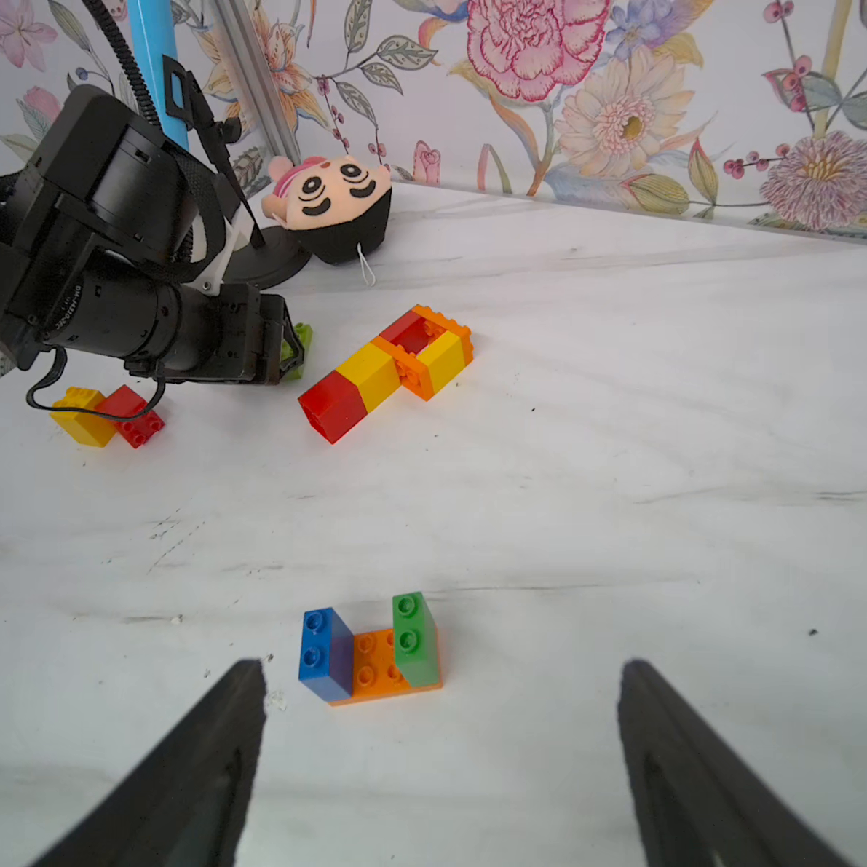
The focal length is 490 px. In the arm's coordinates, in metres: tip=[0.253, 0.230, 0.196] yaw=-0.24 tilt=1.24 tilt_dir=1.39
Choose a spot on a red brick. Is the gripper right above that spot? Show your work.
Red brick: pixel (143, 430)
Going straight down, the gripper lands at: (514, 829)
Offset right in the picture ≈ -0.299 m
Offset up in the picture ≈ 0.262 m
Picture right, in the arm's axes = (cos(yaw), sin(yaw)) = (cos(-0.24), sin(-0.24)) = (0.971, -0.238)
Picture up, in the arm's axes = (-sin(yaw), cos(yaw)) = (0.238, 0.971)
Move = offset right × picture right + offset up × picture up = -0.299 × (0.971, -0.238) + 0.262 × (0.238, 0.971) = (-0.228, 0.326) m
New position = tip + move = (0.253, 0.230) + (-0.228, 0.326) = (0.025, 0.556) m
Length of the move = √((-0.228)² + 0.326²) = 0.398 m
Lined up (within 0.02 m)? 0.398 ≥ 0.02, so no
